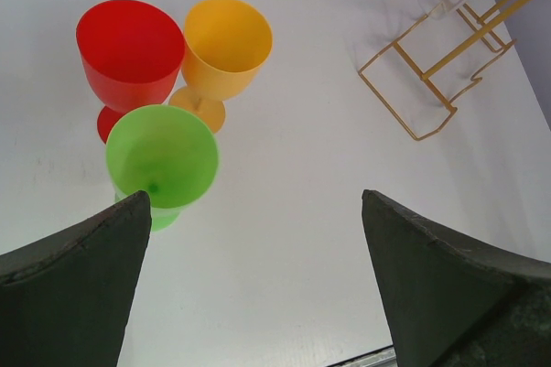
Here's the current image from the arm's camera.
What is the current distance between the fingertips and the red plastic goblet in mm? Digits only.
248
